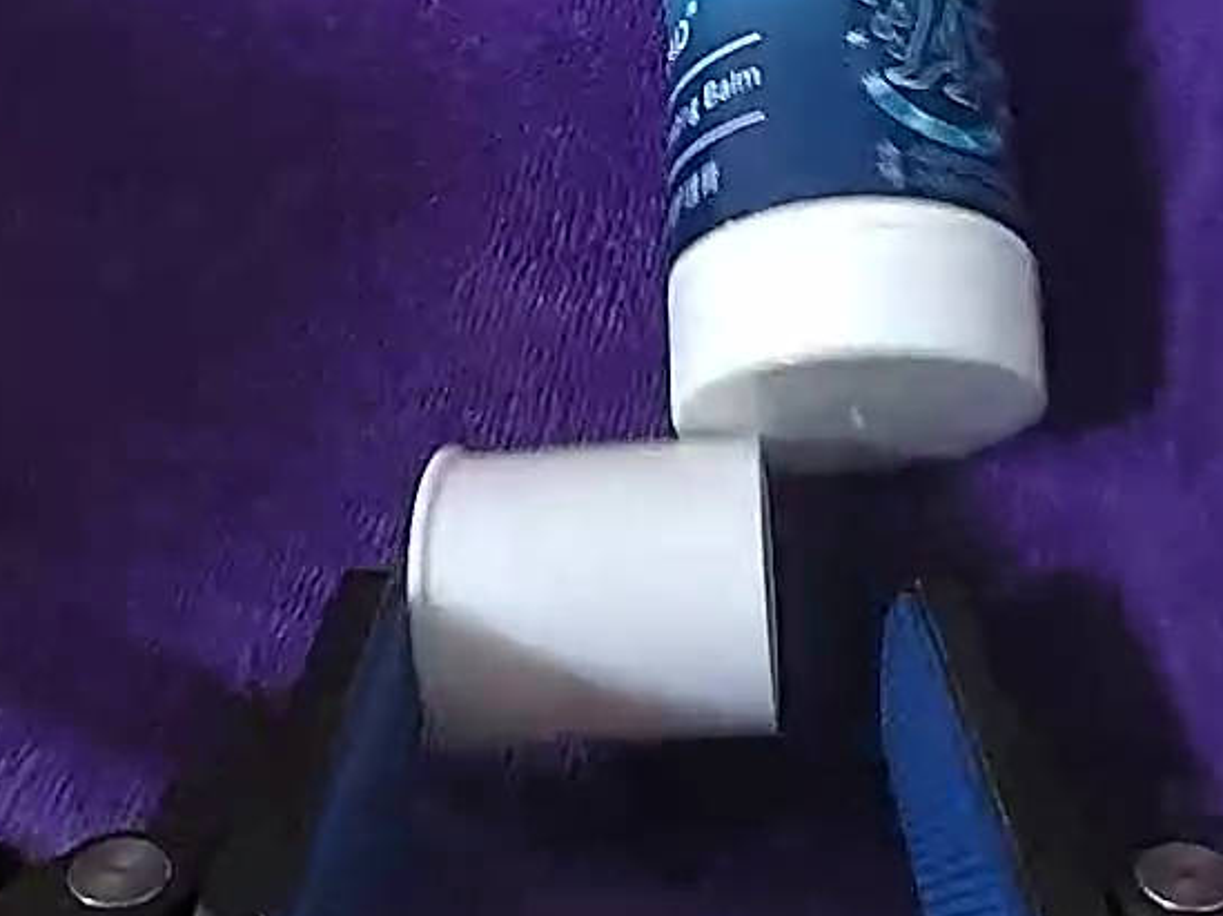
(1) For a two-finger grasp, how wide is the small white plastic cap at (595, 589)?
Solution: Roughly 3.3 cm
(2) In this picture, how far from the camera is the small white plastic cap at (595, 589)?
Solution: Roughly 11.6 cm
